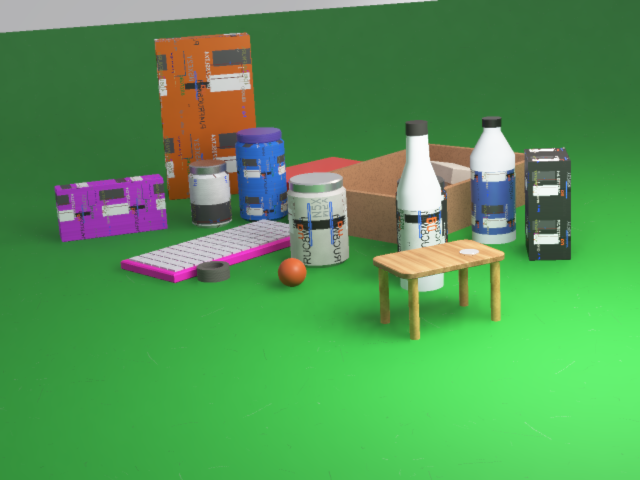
How far from the camera would you say the box at pixel [203, 102] is? Answer in centimeters. 229
Check if the jar at pixel [210, 193] is closer to camera than the surface at [614, 462]. Answer yes or no. No
How far does the surface at [489, 196] lie from the point of view of this shot? Answer in centimeters. 189
Guess how far the surface at [71, 196] is from the lens. Answer in centimeters. 205
